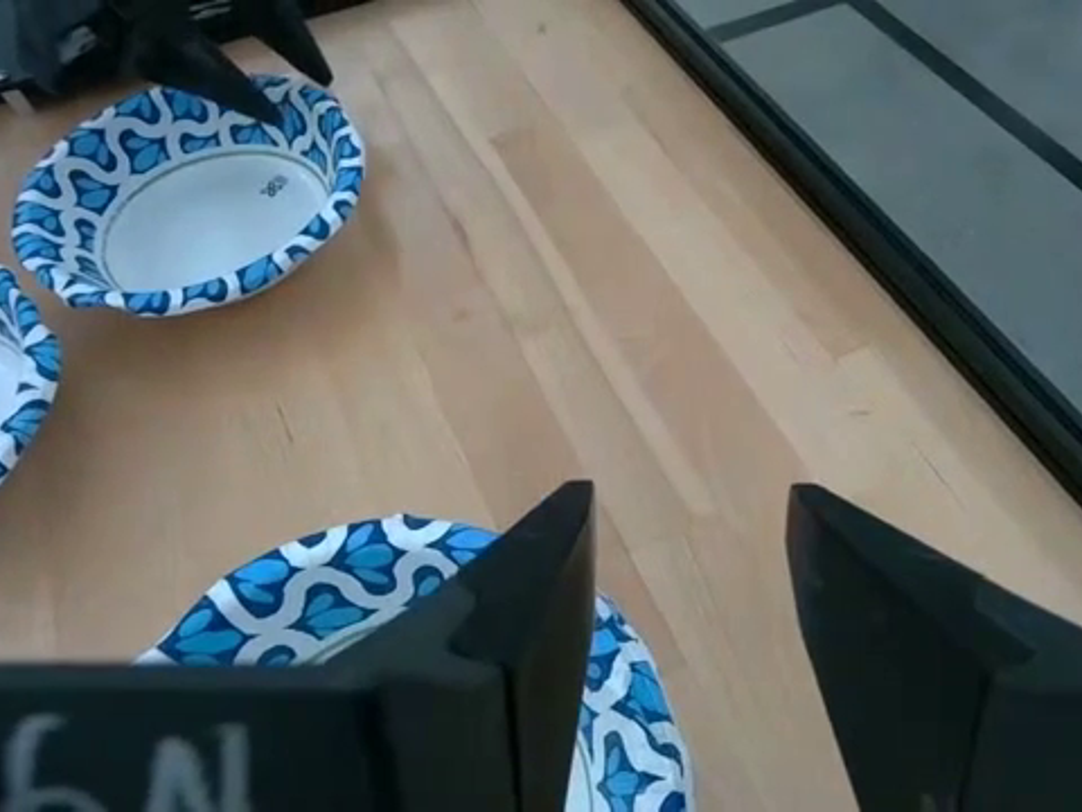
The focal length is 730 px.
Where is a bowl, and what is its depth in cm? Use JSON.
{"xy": [185, 199], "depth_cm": 43.9}
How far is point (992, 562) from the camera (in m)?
0.326
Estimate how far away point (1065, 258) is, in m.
1.665
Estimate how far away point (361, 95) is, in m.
0.510
